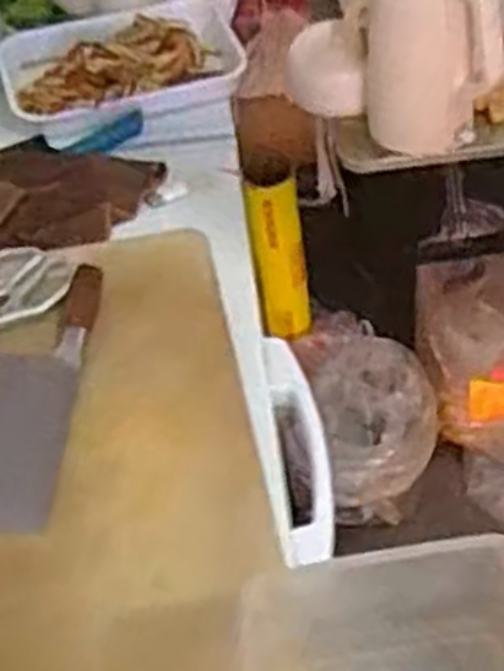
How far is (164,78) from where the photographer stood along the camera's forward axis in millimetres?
1385

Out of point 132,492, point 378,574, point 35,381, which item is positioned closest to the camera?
point 378,574

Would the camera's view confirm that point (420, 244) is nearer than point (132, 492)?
No

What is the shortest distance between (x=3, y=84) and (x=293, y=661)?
95.7 centimetres

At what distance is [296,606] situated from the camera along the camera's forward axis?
0.633 meters

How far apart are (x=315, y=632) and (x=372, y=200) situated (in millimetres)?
1264

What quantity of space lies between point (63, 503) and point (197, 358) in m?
0.210

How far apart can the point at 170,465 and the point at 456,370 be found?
38.40 inches

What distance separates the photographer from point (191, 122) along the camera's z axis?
1.331m

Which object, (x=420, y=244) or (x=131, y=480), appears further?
(x=420, y=244)

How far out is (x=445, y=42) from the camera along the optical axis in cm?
131.8

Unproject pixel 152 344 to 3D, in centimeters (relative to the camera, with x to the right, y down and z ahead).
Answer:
(-10.0, 1.1, 104.7)

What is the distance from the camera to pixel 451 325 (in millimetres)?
1781

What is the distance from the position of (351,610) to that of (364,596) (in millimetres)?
13

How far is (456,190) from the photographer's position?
1652 millimetres

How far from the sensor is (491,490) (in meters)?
1.862

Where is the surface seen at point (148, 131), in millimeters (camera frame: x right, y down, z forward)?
(-124, -247, 1313)

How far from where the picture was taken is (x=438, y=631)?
632 millimetres

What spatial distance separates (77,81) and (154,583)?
29.99 inches

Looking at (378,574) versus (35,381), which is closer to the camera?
(378,574)

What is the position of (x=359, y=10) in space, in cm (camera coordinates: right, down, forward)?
(15.0, -43.1, 142.0)

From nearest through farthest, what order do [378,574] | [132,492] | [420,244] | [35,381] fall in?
[378,574], [132,492], [35,381], [420,244]

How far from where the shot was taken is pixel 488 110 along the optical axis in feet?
4.767
